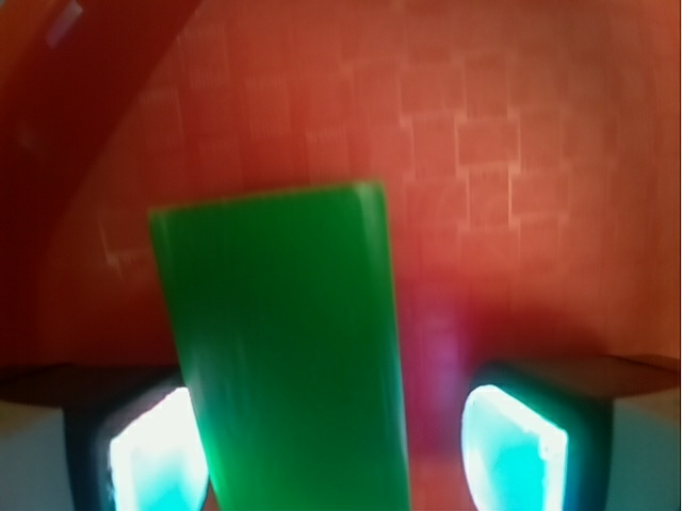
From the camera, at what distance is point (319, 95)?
60 millimetres

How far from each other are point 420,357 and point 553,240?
33 millimetres

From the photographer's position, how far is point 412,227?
0.063 metres

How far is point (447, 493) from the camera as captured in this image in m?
0.071

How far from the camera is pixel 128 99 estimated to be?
0.202 feet

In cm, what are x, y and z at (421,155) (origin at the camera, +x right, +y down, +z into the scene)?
(1.7, -1.8, 6.1)

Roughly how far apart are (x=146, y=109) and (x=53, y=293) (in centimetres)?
4.1

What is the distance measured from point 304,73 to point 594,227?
60mm

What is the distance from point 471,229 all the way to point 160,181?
0.057 metres

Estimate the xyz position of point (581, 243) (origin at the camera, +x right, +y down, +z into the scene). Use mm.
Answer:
(48, -3, 63)

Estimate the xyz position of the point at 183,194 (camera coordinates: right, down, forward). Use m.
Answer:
(-0.026, -0.012, 0.064)

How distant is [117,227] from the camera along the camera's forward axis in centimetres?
6.5

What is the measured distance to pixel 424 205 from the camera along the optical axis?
63mm

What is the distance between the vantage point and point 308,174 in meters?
0.062

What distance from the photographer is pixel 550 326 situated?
0.065 m

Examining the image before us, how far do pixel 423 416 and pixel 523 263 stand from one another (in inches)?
1.39

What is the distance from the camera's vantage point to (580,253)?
63mm
